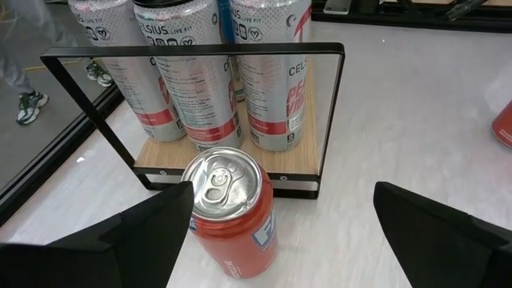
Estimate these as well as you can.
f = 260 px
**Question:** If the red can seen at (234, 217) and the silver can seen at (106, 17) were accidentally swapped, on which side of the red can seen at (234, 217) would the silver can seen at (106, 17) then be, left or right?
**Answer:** right

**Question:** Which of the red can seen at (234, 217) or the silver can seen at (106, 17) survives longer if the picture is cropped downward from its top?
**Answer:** the red can

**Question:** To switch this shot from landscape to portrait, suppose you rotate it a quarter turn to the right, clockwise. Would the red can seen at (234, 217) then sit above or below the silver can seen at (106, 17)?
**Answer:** below

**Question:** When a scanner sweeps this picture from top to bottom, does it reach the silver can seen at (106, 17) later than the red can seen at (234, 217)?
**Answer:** no

